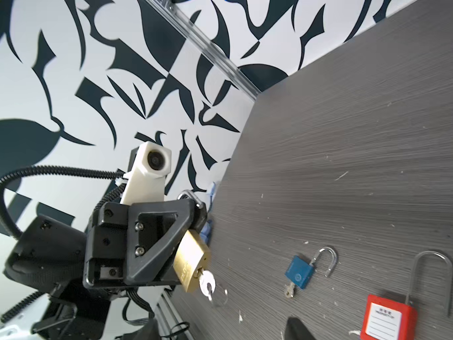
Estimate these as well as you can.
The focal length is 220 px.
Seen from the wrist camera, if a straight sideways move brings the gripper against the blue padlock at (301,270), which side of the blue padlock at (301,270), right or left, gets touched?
left
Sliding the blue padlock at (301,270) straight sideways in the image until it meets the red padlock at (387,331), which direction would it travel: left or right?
right
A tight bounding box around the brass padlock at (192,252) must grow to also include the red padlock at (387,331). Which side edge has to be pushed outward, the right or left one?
right
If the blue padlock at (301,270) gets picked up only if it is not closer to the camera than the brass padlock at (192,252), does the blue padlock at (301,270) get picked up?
yes
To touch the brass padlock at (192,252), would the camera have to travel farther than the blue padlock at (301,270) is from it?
no
